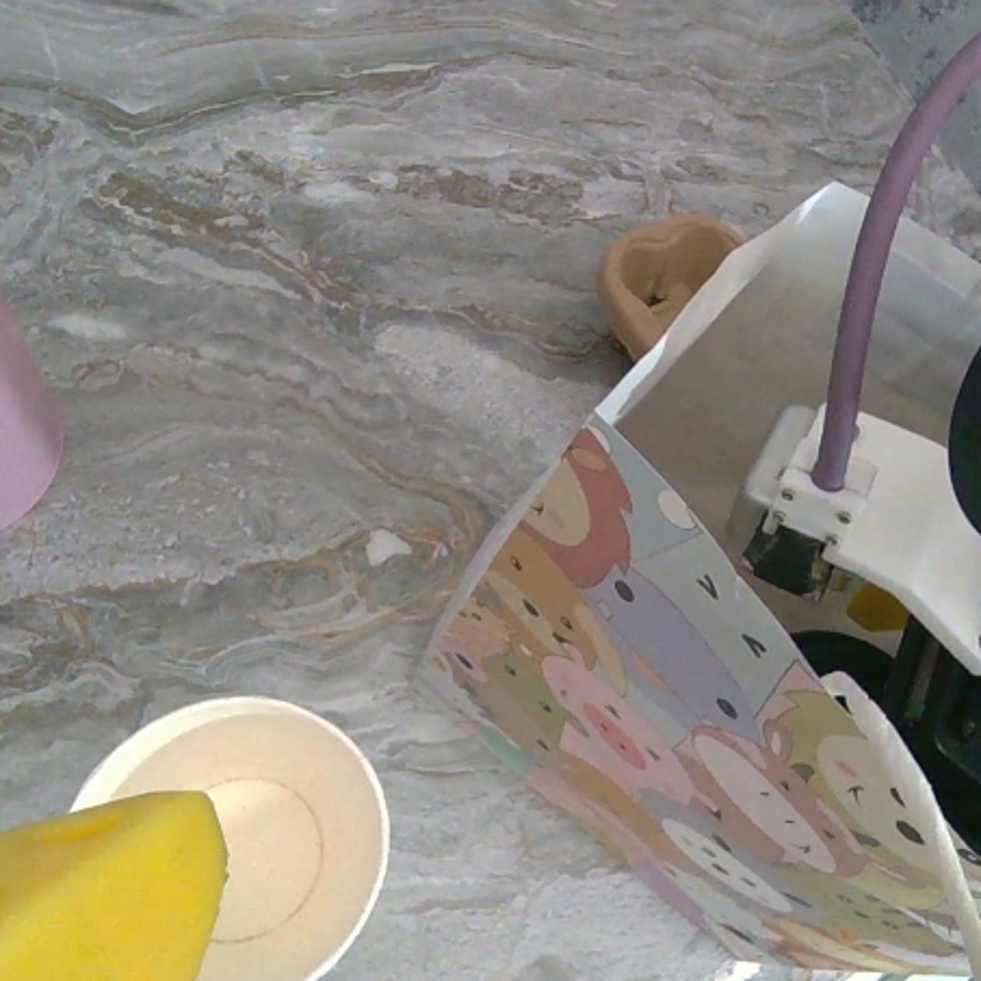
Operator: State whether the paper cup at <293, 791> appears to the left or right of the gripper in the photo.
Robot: Left.
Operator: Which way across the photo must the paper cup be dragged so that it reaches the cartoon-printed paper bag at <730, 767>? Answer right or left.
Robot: Right.
